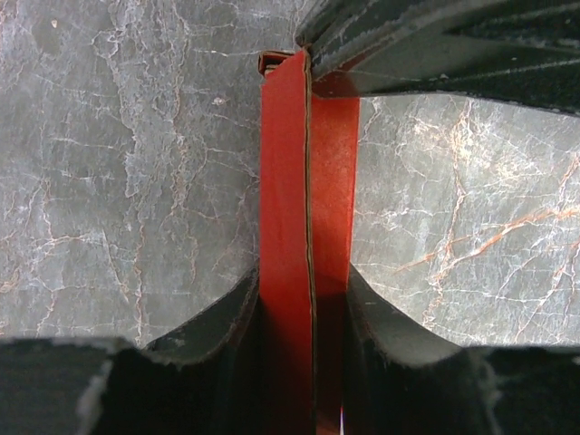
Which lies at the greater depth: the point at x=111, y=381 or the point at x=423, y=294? the point at x=423, y=294
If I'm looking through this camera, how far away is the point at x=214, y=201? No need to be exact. 18 centimetres
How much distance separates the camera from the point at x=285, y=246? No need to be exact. 10 centimetres
